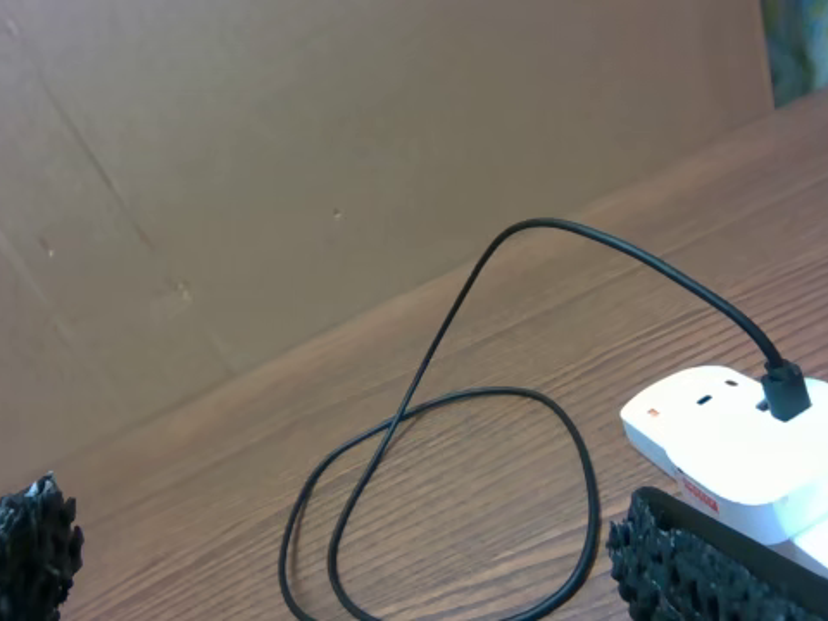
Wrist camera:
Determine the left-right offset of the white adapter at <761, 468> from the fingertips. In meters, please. right: 0.154 m
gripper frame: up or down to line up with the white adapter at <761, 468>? down
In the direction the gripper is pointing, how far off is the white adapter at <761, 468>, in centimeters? 9.6 cm
